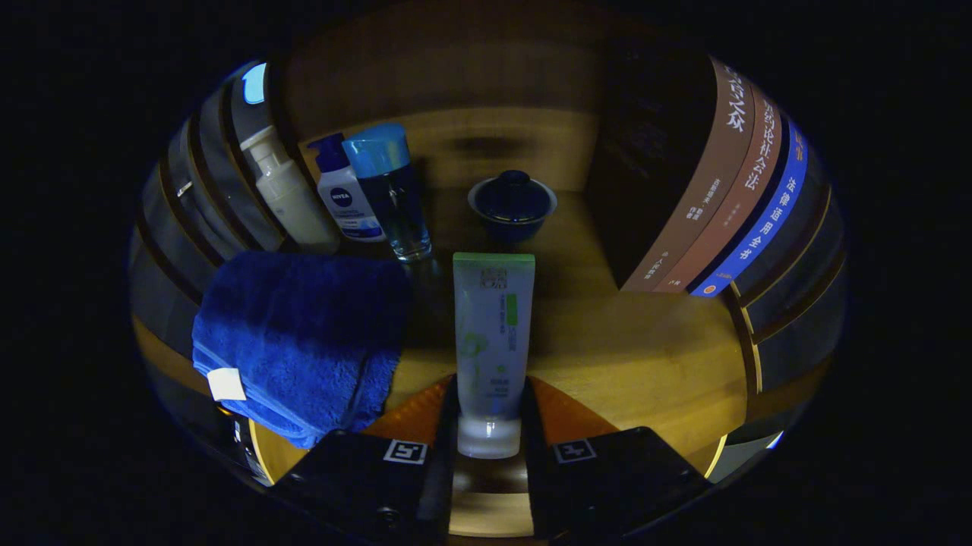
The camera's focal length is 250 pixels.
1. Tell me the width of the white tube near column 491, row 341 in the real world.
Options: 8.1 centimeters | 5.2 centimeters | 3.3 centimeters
3.3 centimeters
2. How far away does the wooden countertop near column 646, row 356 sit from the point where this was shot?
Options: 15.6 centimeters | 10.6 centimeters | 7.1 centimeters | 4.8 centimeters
15.6 centimeters
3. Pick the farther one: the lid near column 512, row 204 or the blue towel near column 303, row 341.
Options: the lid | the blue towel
the lid
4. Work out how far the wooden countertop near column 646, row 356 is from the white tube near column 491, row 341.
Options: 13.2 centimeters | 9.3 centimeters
13.2 centimeters
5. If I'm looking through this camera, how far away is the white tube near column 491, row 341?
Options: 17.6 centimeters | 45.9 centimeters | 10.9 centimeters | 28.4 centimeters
10.9 centimeters
